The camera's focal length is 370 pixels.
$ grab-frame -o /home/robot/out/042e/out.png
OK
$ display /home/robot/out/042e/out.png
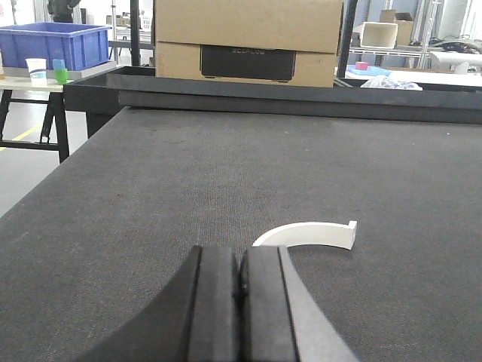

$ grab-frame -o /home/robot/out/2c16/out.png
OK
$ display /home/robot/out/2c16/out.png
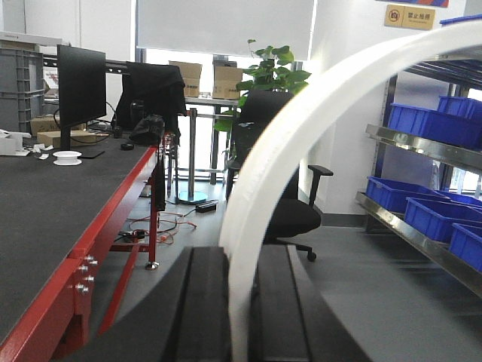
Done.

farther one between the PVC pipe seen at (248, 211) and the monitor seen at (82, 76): the monitor
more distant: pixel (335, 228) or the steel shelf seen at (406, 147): pixel (335, 228)
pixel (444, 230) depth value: 201.7 centimeters
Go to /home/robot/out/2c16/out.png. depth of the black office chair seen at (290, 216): 207.9 centimeters
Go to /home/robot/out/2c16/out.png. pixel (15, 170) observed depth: 135.0 centimeters
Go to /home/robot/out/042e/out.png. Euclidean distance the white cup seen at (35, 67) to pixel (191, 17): 71.5 centimeters
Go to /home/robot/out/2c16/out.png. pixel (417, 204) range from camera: 221.0 centimeters
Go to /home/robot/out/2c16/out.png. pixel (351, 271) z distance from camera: 229.9 centimeters
